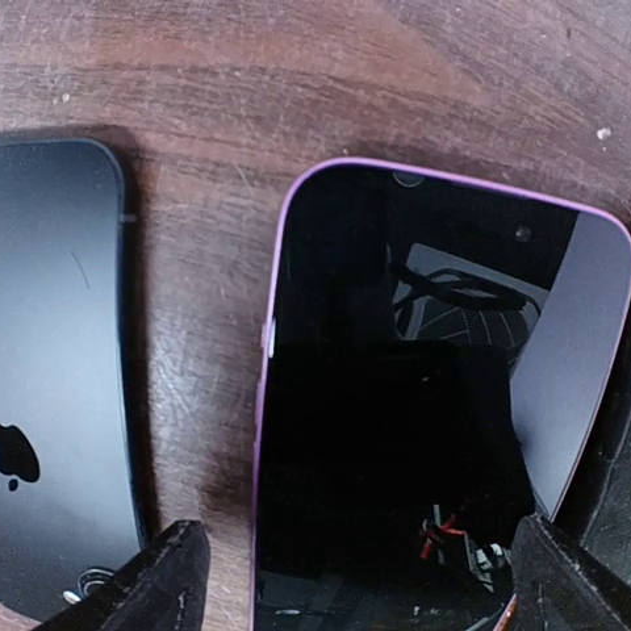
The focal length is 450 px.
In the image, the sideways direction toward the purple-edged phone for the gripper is right.
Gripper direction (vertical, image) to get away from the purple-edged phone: down.
